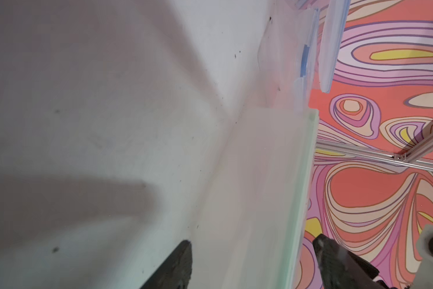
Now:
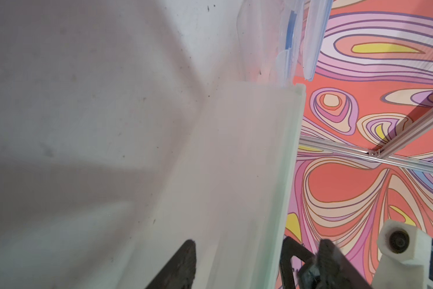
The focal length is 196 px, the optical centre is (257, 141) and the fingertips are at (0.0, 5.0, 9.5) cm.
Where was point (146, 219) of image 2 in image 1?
[192, 226]
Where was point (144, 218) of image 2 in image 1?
[191, 225]
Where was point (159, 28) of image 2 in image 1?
[200, 84]
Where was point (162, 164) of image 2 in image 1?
[203, 183]
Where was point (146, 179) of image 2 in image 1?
[193, 196]
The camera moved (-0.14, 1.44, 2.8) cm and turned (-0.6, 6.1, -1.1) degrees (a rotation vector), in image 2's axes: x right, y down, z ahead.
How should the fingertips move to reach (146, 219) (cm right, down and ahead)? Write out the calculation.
In image 1: (192, 226)
Lens distortion: small
With the camera's turn undone = (192, 226) rotated by (0.6, -6.1, 1.1) degrees = (167, 226)
Disparity in x = 167 − 146 = 21 px
Pixels from centre = 167 − 257 = -90 px
Depth = (focal length × move right − pixels from centre × move ahead) ÷ disparity = (196 × (-0.14) − (-90) × 2.8) ÷ 21 = (-27.44 − (-252)) ÷ 21 = 224.56 ÷ 21 = 10.7 cm
Right of the camera ≈ -6.1 cm
Down from the camera ≈ 4.0 cm
Offset = (right, down, depth) − fingertips = (-6.1, 4.0, 10.7) − (0.0, 5.0, 9.5) = (-6.1, -1.0, 1.2) cm
Between the fingers? no
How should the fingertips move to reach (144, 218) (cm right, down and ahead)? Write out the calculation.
In image 1: (191, 225)
Lens distortion: small
With the camera's turn undone = (191, 225) rotated by (0.6, -6.1, 1.1) degrees = (165, 225)
Disparity in x = 165 − 144 = 21 px
Pixels from centre = 165 − 257 = -92 px
Depth = (focal length × move right − pixels from centre × move ahead) ÷ disparity = (196 × (-0.14) − (-92) × 2.8) ÷ 21 = (-27.44 − (-257.6)) ÷ 21 = 230.16 ÷ 21 = 11.0 cm
Right of the camera ≈ -6.3 cm
Down from the camera ≈ 4.1 cm
Offset = (right, down, depth) − fingertips = (-6.3, 4.1, 11.0) − (0.0, 5.0, 9.5) = (-6.3, -0.9, 1.5) cm
Between the fingers? no
